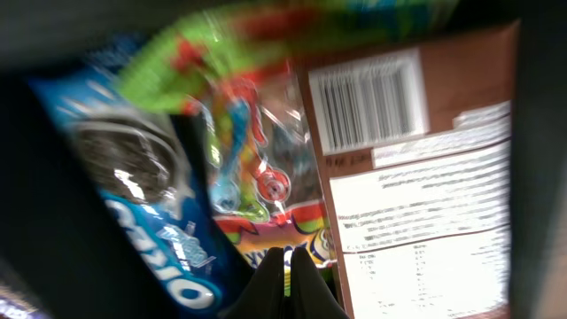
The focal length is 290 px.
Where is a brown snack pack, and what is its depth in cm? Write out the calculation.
Location: (406, 102)
Opposite edges: (319, 173), (507, 170)
Span in pixels = √((507 − 319)² + (173 − 170)²) = 188 px
Real span ≈ 6.9 cm
Distance from the camera = focal length × real span / span in pixels = 290 × 6.9 / 188 = 10.6 cm
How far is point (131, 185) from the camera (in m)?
0.13
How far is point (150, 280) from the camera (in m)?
0.16
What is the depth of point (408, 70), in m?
0.10
